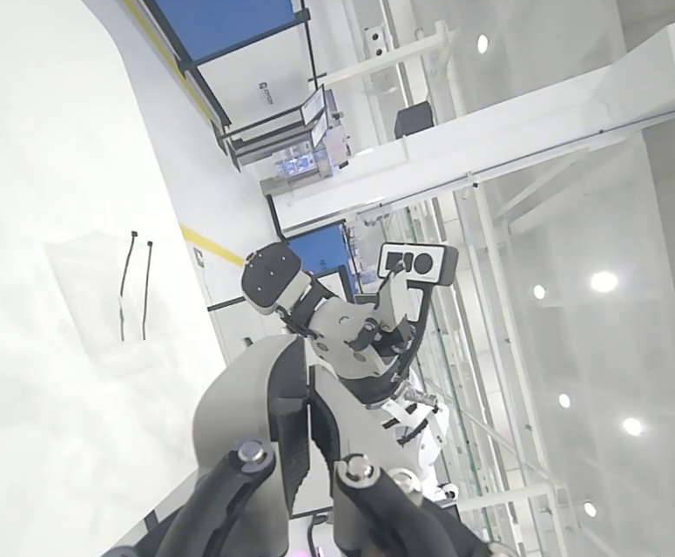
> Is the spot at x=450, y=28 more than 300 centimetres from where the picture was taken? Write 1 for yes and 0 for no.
1
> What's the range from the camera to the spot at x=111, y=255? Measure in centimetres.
38.5 centimetres
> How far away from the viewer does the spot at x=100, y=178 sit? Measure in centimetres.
42.4 centimetres
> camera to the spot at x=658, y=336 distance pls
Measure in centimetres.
290.6 centimetres
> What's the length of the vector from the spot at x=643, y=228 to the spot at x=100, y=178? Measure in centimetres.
348.3 centimetres
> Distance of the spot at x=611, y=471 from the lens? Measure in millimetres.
3330 millimetres
